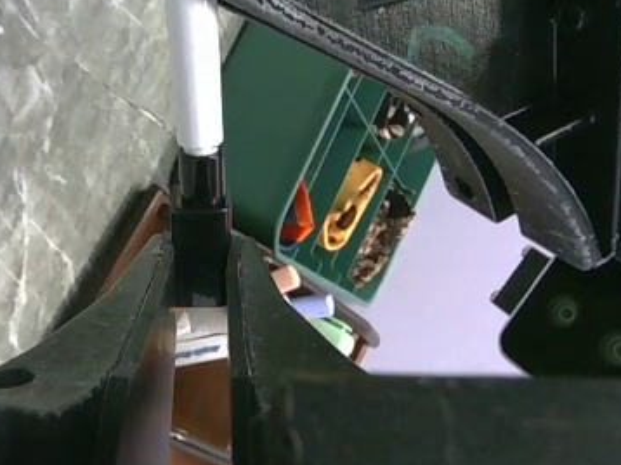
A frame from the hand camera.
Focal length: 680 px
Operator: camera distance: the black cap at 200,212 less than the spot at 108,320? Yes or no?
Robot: No
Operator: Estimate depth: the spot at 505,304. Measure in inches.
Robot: 8.9
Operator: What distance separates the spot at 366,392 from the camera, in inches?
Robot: 1.4
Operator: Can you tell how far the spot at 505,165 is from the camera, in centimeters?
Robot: 16.0
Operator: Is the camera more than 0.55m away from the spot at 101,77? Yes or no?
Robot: No
